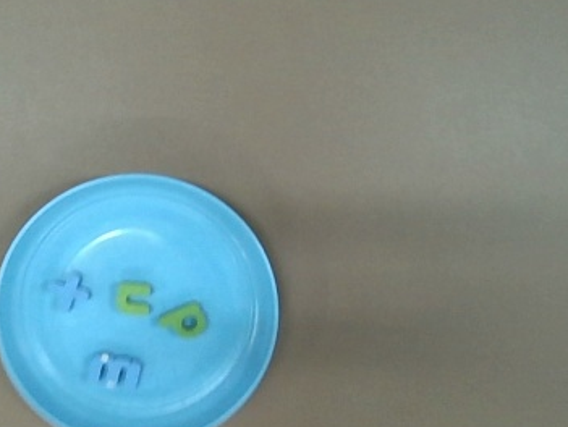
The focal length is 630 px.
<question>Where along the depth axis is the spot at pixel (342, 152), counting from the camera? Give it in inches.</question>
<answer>approx. 18.6 in</answer>
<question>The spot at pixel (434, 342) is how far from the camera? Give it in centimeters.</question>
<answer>approx. 50.3 cm</answer>
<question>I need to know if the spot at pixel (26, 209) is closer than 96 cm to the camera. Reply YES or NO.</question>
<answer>YES</answer>
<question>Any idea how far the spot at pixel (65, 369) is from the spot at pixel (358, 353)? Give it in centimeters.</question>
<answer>approx. 22.4 cm</answer>
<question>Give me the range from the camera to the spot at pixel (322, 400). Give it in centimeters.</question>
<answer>approx. 48.8 cm</answer>
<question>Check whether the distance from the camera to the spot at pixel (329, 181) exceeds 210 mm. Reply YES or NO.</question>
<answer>YES</answer>
